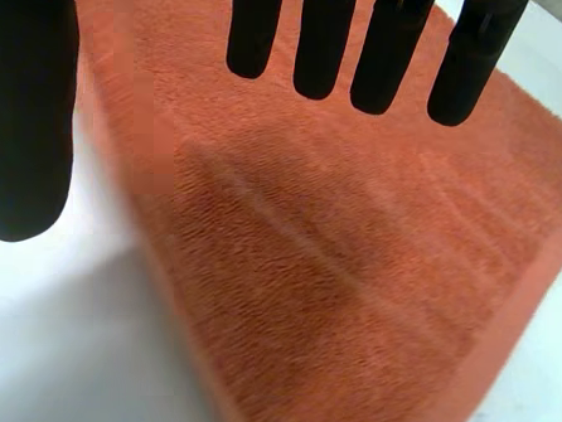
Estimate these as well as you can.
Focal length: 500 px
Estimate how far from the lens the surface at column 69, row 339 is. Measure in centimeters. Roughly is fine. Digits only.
16

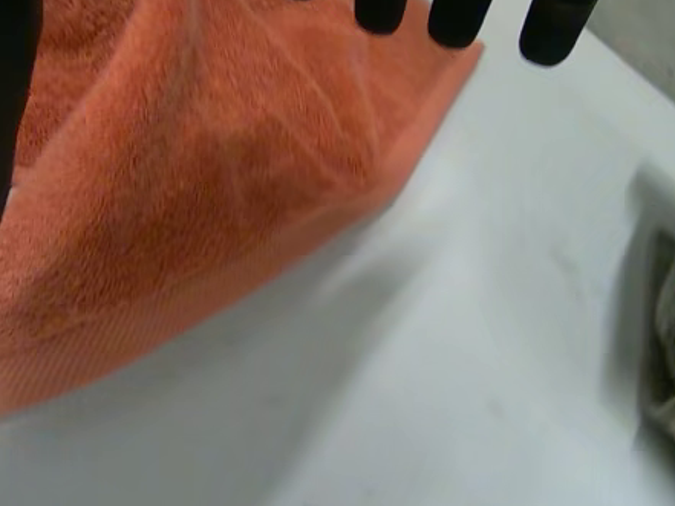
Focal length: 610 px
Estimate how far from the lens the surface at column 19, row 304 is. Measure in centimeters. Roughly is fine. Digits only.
16

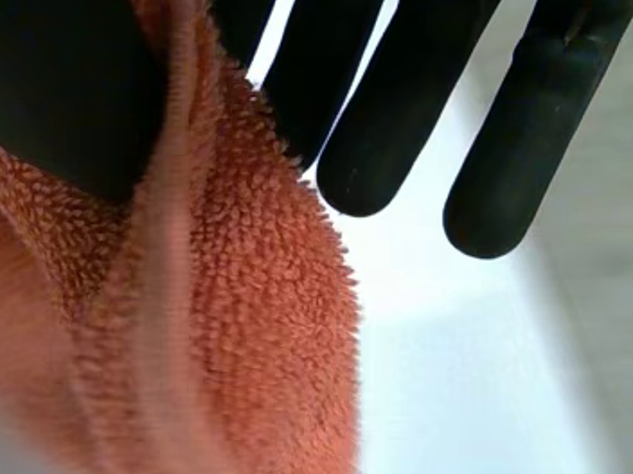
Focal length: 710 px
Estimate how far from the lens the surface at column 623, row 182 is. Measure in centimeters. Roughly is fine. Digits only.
63

